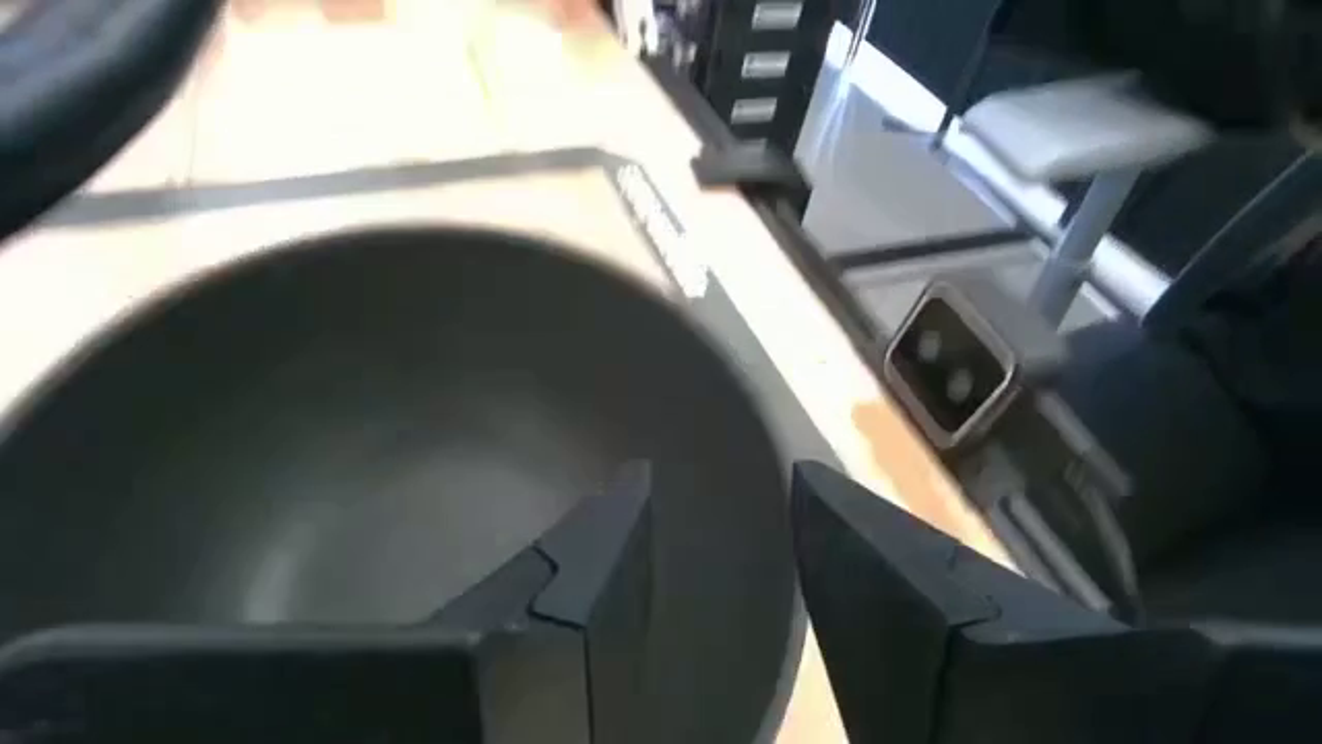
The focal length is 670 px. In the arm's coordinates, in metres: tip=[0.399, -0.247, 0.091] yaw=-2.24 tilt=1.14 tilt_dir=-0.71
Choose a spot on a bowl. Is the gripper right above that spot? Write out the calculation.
Bowl: pixel (312, 455)
Where the gripper would land: (685, 659)
Gap right in the image ≈ -0.104 m
Gap up in the image ≈ 0.052 m
Image right, in the arm's axes = (cos(yaw), sin(yaw)) = (cos(-2.24), sin(-2.24)) = (-0.620, -0.784)
Image up, in the arm's axes = (-sin(yaw), cos(yaw)) = (0.784, -0.620)
Move = gap right · image right + gap up · image up = -0.104 · (-0.620, -0.784) + 0.052 · (0.784, -0.620) = (0.105, 0.049) m
New position = tip + move = (0.399, -0.247) + (0.105, 0.049) = (0.504, -0.198) m
Distance to move = √(0.105² + 0.049²) = 0.116 m
Lined up (within 0.02 m)? 0.116 ≥ 0.02, so no
